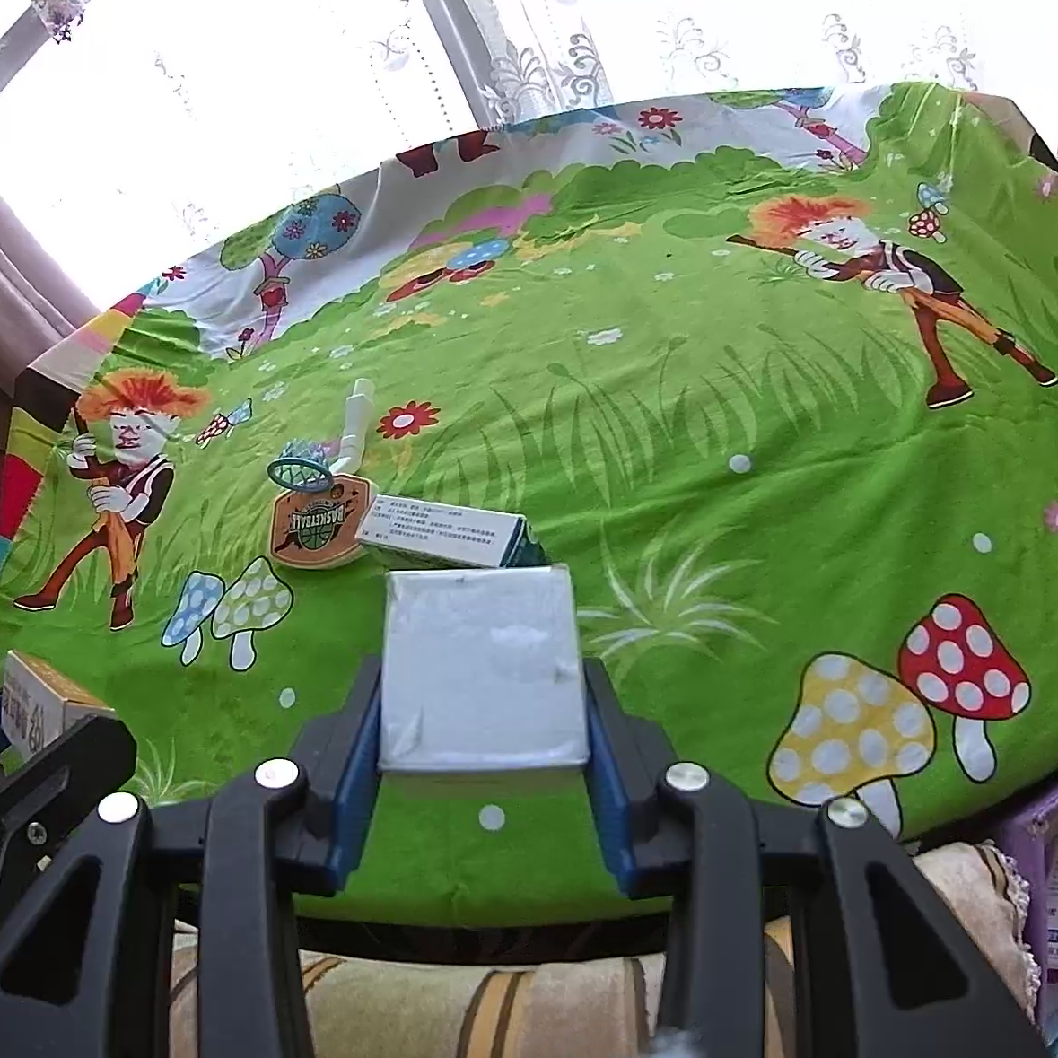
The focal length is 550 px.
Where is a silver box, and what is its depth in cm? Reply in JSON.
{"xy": [47, 700], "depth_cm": 10.6}
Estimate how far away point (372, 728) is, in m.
0.095
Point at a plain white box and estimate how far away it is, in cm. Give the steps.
Pixel: (482, 668)
Endpoints: (382, 672), (582, 670)
Size in pixels = sqrt((582 - 382)^2 + (672 - 670)^2) = 200 px
Actual size: about 4.0 cm
Distance = focal length * actual size / size in pixels = 550 * 4.0 / 200 = 11.0 cm
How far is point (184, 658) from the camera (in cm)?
27.3
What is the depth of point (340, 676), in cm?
23.7
